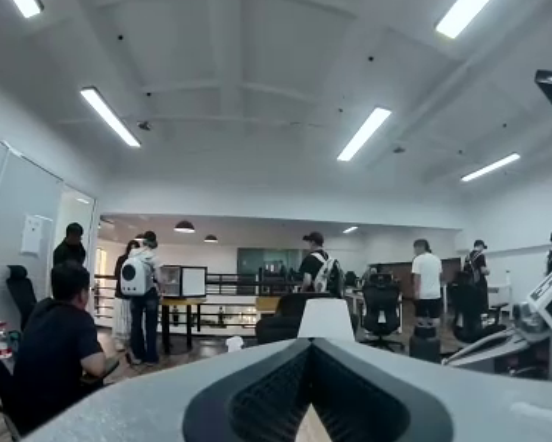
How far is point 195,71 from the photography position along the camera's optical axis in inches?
107.02

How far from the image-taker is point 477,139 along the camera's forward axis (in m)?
2.903

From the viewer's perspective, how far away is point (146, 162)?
392.8 cm

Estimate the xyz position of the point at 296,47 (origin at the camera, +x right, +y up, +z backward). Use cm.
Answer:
(18.1, 207.6, -229.3)

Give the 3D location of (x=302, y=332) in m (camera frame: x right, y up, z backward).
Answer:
(0.083, -0.382, -0.708)

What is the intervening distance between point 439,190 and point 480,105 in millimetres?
2498

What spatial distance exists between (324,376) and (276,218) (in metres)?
3.904

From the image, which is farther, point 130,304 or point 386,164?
point 386,164

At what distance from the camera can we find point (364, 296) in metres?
2.759

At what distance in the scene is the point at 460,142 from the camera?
3128mm

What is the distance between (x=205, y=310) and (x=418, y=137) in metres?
5.249

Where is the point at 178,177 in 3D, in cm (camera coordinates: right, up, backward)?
(-176.2, 78.3, -393.5)

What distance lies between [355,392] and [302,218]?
3.978 metres

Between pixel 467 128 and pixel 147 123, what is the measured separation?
4.747 m

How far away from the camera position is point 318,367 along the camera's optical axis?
0.092 metres

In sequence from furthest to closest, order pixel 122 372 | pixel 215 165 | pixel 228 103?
pixel 215 165, pixel 228 103, pixel 122 372

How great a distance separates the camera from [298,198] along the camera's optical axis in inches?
160.01

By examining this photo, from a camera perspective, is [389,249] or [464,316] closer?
[464,316]

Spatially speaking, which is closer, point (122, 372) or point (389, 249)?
point (122, 372)

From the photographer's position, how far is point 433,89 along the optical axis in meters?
2.366

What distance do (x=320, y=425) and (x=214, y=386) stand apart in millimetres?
711

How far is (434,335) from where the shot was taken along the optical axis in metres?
0.708

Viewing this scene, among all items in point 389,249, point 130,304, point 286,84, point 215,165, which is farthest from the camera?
point 389,249
